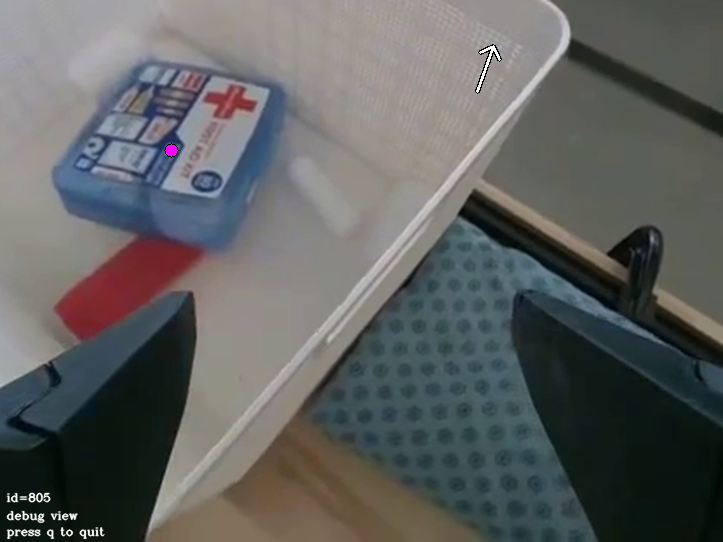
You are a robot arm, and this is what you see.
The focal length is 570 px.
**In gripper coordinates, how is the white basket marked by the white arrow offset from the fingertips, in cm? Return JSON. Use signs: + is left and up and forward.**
{"left_cm": -8.7, "up_cm": 4.1, "forward_cm": 23.2}

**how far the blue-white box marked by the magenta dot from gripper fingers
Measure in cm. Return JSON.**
{"answer_cm": 34.3}

